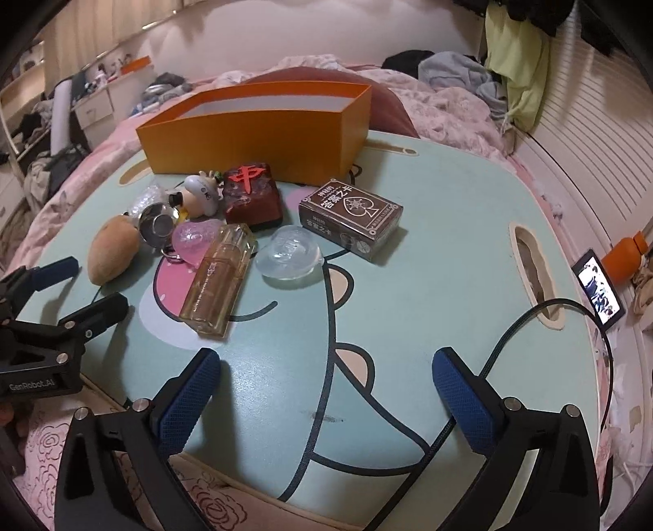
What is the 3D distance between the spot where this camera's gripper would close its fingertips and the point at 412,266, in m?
0.070

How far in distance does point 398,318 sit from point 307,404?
0.207 feet

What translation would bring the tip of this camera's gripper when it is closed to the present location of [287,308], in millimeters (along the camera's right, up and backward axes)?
(-21, 21, -1)

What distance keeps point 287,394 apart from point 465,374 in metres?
0.076

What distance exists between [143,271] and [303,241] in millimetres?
119

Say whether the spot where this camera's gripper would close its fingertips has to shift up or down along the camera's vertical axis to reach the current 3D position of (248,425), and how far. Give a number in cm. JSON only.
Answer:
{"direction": "down", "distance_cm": 2.9}

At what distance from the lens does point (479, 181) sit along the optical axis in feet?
0.709

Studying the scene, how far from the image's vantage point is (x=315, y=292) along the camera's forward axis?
137mm

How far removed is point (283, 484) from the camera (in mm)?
78

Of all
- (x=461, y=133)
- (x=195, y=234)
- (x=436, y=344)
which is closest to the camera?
(x=436, y=344)

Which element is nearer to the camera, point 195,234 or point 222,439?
point 222,439

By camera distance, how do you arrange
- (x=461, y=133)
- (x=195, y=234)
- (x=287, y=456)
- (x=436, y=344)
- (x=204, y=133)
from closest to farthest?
(x=287, y=456), (x=436, y=344), (x=195, y=234), (x=204, y=133), (x=461, y=133)

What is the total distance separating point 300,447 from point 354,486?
29 millimetres

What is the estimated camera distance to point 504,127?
587mm

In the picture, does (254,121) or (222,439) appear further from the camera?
(254,121)

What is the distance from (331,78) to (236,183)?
9.99 inches

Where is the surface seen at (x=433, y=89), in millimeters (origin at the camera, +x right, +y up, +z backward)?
(446, 779, -751)

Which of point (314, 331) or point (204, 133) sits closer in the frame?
point (314, 331)

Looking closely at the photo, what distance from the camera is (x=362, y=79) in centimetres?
28.3

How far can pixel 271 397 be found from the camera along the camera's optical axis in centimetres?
10.3

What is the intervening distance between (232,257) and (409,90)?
2.700ft

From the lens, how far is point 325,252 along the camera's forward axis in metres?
0.154

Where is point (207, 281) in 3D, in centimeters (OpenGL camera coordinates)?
(-6.1, -0.2, -12.0)

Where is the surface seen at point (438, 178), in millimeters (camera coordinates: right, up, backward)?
(109, 96, -212)

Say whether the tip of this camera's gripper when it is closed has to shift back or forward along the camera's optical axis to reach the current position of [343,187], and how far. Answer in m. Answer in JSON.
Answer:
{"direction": "forward", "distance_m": 0.032}

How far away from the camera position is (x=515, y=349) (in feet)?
0.366

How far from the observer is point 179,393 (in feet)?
0.227
